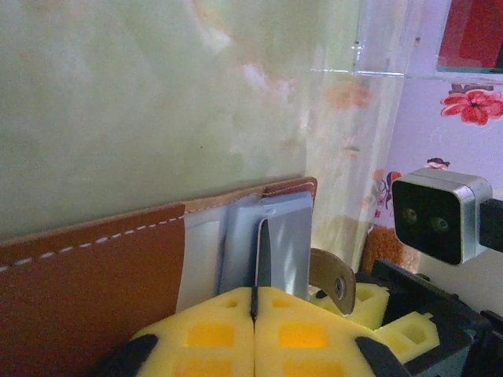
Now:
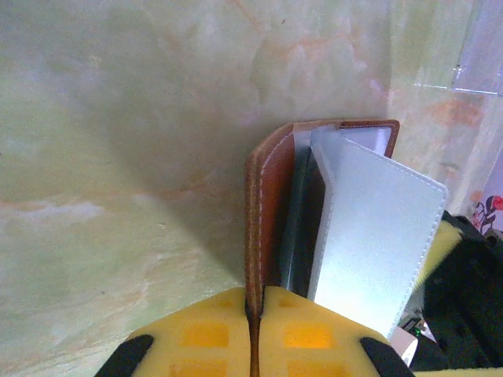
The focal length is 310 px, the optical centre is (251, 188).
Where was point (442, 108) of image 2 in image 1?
[346, 97]
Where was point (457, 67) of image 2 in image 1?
[356, 45]
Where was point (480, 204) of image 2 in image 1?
[382, 182]
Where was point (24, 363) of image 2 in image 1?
out of view
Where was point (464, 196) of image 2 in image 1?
[372, 181]
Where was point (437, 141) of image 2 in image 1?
[345, 136]
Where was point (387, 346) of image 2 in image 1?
on the gripper
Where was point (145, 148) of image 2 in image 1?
out of view
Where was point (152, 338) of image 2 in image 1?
on the gripper
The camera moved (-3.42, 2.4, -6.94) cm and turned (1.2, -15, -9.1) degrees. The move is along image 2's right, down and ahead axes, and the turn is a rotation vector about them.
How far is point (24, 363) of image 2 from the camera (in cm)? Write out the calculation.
Same point in image 1: out of view, so can't triangulate
Depth by eye ≈ 8.2 cm
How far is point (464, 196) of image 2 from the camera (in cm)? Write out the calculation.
Same point in image 1: (372, 181)
Lens distortion: small
With the camera's turn undone = (372, 181) rotated by (-1.2, 15, 9.1) degrees = (478, 216)
Shift in y = 216 − 196 = 20 px
Pixels from centre = 216 − 188 = 28 px
Depth = (focal length × move down − pixels from centre × move ahead) / shift = (310 × 2.4 − 28 × (-6.94)) / 20 = (744 − (-194.32)) / 20 = 938.32 / 20 = 46.9 cm
